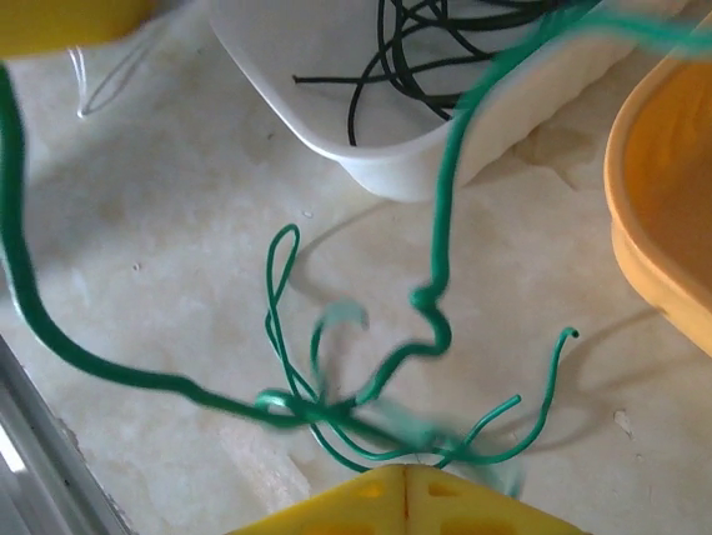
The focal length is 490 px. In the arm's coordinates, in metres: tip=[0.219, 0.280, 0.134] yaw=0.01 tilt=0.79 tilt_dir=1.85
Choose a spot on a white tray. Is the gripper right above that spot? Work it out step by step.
White tray: at (276, 40)
Spot straight below the gripper: (476, 472)
Gap right in the picture: about -0.100 m
Gap up in the picture: about 0.234 m
Picture right, in the arm's axes = (cos(yaw), sin(yaw)) = (cos(0.01), sin(0.01)) = (1.000, 0.010)
Picture up, in the arm's axes = (-sin(yaw), cos(yaw)) = (-0.010, 1.000)
Move = gap right * picture right + gap up * picture up = -0.100 * (1.000, 0.010) + 0.234 * (-0.010, 1.000) = (-0.102, 0.233) m
Target = tip + move = (0.219, 0.280) + (-0.102, 0.233) = (0.117, 0.513) m
Distance to move = sqrt((-0.102)^2 + 0.233^2) = 0.254 m
Lined up (within 0.02 m)? 0.254 >= 0.02, so no
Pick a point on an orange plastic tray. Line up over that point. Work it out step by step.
Orange plastic tray: at (703, 155)
Spot straight below the gripper: (476, 472)
Gap right in the picture: about 0.107 m
Gap up in the picture: about 0.132 m
Picture right, in the arm's axes = (cos(yaw), sin(yaw)) = (cos(0.01), sin(0.01)) = (1.000, 0.010)
Picture up, in the arm's axes = (-sin(yaw), cos(yaw)) = (-0.010, 1.000)
Move = gap right * picture right + gap up * picture up = 0.107 * (1.000, 0.010) + 0.132 * (-0.010, 1.000) = (0.106, 0.133) m
Target = tip + move = (0.219, 0.280) + (0.106, 0.133) = (0.325, 0.413) m
Distance to move = sqrt(0.106^2 + 0.133^2) = 0.170 m
Lined up already (within 0.02 m)? 0.170 >= 0.02, so no
